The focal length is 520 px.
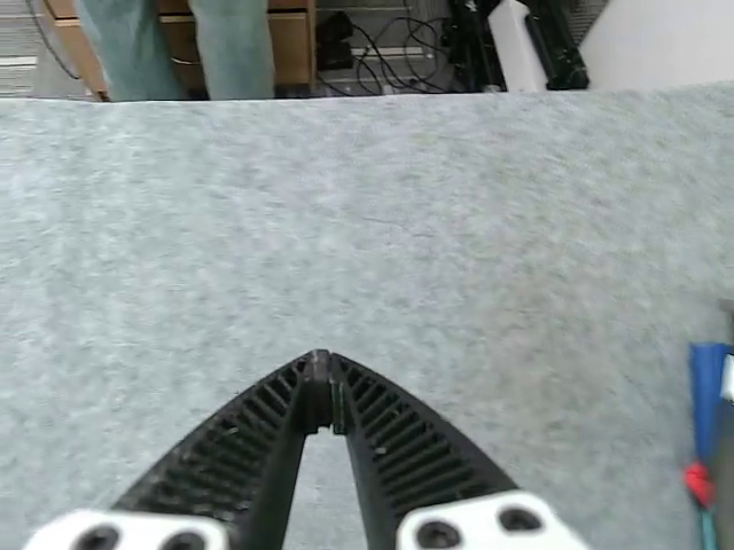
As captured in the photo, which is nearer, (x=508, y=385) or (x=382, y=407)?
(x=382, y=407)

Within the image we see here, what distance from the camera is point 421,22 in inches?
54.76

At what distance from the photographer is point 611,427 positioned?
31.1cm

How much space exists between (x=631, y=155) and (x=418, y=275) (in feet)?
0.620

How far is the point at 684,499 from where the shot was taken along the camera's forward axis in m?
0.300

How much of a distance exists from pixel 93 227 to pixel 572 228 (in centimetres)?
31.4

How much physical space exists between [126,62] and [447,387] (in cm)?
80.6

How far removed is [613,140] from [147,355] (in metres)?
0.353

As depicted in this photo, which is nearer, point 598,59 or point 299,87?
point 598,59

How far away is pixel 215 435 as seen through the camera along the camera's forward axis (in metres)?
0.093

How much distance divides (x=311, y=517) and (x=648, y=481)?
194mm

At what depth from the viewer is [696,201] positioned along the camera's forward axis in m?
0.373

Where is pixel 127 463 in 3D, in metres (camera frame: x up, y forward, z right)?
(-0.105, 0.284, -0.123)

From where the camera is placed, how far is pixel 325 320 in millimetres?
321

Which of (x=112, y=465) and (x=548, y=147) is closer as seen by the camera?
(x=112, y=465)

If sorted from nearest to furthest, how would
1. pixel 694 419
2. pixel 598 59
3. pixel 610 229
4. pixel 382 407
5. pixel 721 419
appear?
pixel 382 407
pixel 721 419
pixel 694 419
pixel 610 229
pixel 598 59

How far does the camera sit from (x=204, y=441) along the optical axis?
0.091m

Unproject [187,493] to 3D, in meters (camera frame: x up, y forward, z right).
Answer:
(-0.034, 0.081, -0.026)

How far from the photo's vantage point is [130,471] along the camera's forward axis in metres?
0.283

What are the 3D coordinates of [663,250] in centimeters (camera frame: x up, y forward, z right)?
(1.4, 35.6, 20.9)

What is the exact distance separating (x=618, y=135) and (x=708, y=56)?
2.066 feet

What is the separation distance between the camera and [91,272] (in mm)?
321

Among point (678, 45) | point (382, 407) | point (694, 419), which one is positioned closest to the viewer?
point (382, 407)
